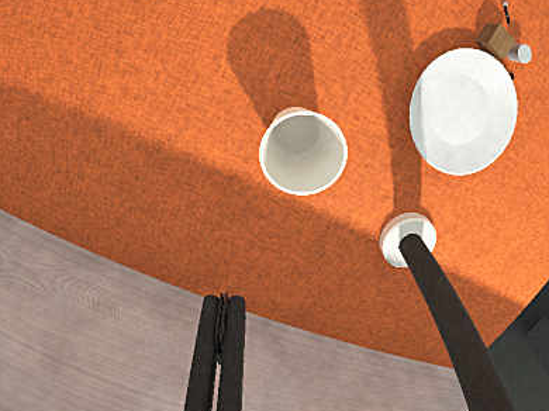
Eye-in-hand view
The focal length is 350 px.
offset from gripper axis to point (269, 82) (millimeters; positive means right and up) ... [23, 41]
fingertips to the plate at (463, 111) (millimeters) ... 443
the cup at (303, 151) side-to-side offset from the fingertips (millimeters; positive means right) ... 67
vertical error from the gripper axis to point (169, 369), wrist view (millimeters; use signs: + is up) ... -282
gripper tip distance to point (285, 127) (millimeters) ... 335
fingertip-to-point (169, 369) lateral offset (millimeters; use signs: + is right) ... -111
